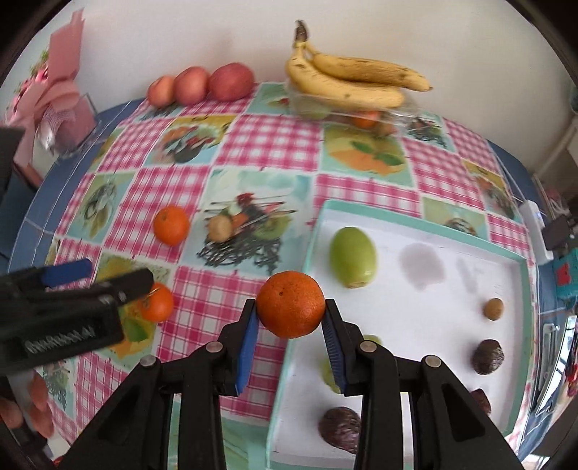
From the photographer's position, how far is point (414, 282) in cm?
18.4

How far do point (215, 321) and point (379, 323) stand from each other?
0.139 meters

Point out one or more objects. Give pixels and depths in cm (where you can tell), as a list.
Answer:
- clear box [361,112]
- held orange [290,304]: 10.0 cm
- white tray [415,317]: 17.1 cm

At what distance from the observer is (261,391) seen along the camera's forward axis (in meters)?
0.151

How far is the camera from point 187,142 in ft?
0.853

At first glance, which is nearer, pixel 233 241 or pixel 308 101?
pixel 233 241

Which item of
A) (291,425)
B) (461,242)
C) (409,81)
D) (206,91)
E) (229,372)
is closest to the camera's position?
(229,372)

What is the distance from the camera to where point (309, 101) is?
0.231 meters

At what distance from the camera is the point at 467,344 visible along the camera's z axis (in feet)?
0.507

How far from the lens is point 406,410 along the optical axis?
5.37 inches

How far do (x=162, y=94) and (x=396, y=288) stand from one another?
47.8cm

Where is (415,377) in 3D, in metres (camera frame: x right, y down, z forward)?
(0.047, 0.048, 0.061)

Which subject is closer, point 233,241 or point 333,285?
point 333,285

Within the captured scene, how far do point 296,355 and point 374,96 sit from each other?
0.300 meters

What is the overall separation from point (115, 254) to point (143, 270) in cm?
12.8

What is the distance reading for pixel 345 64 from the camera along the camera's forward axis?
212 mm

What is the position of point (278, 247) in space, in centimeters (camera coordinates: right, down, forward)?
(-0.9, -0.1, 20.2)

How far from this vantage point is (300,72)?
210 mm
